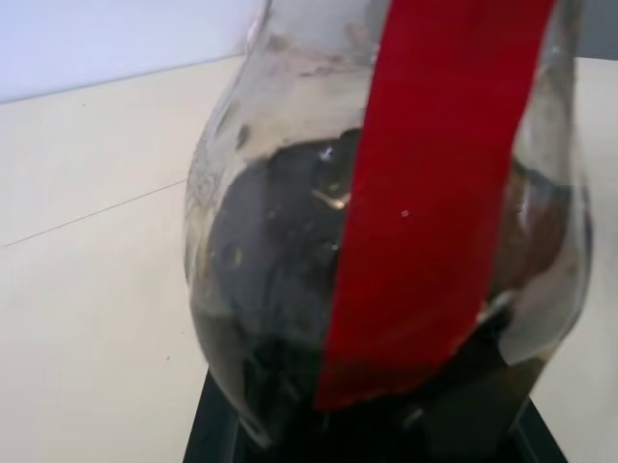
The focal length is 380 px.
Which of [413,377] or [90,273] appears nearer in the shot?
[413,377]

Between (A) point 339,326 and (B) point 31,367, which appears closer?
(A) point 339,326

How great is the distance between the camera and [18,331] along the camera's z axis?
0.562ft

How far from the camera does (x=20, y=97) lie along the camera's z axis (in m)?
0.493

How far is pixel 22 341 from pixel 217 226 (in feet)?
0.367

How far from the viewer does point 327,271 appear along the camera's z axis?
0.342ft

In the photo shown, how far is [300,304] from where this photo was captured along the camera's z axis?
100 millimetres

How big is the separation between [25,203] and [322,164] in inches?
9.39

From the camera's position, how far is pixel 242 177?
14.6 centimetres

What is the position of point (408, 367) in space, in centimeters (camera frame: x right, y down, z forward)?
(2.2, 2.8, 8.1)

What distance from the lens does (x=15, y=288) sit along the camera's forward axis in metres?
0.195

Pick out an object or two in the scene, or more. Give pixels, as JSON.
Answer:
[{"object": "red label strip", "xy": [425, 193]}, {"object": "small clear bottle", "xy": [291, 174]}, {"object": "dark drink", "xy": [275, 290]}]

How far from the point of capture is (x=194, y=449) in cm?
6.2

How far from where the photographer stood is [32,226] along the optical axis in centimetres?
24.2

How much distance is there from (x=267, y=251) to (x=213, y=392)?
0.058 m

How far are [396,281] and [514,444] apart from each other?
0.045 m

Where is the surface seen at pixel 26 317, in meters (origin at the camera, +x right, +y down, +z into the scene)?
(-0.132, 0.040, 0.178)

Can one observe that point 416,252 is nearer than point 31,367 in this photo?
Yes
